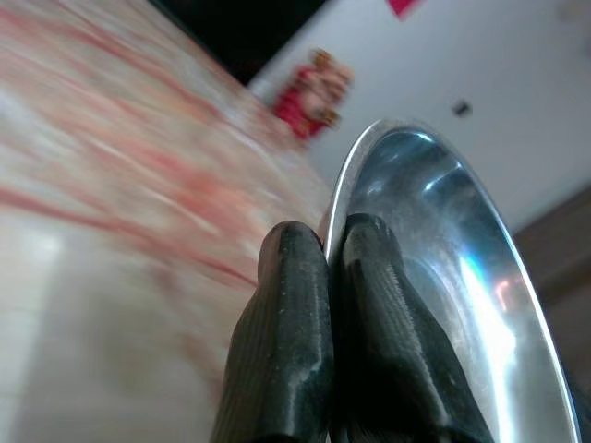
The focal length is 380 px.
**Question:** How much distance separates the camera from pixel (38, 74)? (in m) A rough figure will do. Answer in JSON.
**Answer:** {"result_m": 0.31}

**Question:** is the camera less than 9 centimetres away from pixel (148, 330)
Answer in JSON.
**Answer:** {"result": false}

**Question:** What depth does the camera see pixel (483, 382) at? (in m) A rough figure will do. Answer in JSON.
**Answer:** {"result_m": 0.20}

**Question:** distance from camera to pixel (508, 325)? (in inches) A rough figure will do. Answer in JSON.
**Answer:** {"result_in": 8}

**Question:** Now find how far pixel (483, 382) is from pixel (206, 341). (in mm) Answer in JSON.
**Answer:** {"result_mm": 163}

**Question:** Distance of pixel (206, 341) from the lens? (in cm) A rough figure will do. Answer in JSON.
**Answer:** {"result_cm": 24}

